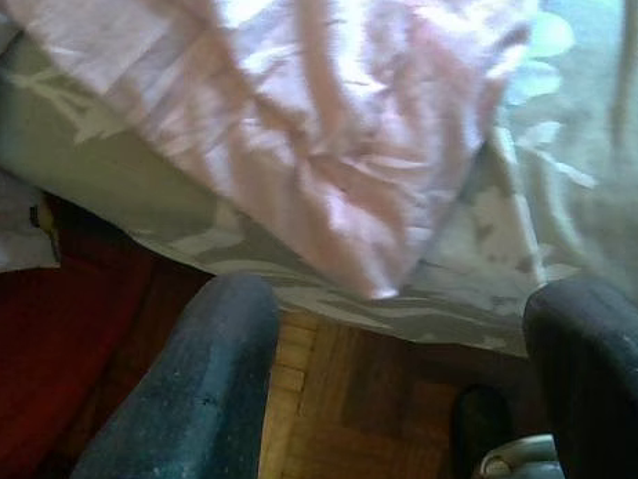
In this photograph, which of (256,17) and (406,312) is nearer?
(256,17)

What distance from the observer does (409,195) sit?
0.238 metres

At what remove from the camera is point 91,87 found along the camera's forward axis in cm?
25.8

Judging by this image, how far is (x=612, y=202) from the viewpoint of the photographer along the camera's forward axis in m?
0.238

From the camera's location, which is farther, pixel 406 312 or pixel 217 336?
pixel 406 312

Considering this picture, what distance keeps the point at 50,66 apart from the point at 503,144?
21.0 centimetres

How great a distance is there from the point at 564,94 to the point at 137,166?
0.204m

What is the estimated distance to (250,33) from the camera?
0.779ft

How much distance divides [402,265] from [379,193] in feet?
0.118

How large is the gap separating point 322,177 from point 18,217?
8.63 inches

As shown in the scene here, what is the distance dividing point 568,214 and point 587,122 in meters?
0.041

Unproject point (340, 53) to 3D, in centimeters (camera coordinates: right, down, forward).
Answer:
(0.9, -7.6, 23.2)

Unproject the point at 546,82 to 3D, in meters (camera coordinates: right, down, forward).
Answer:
(0.099, -0.069, 0.240)

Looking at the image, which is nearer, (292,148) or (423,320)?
(292,148)

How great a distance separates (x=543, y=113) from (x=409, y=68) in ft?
0.212

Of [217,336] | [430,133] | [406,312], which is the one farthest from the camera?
[406,312]

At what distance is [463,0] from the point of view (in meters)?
0.226

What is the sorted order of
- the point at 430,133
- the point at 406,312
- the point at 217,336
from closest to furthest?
the point at 217,336
the point at 430,133
the point at 406,312

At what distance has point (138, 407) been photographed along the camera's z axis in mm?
63

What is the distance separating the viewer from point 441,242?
265 millimetres

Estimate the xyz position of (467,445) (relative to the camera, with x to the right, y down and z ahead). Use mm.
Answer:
(166, 232, 603)

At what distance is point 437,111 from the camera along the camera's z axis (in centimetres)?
22.6

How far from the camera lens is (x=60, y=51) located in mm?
256
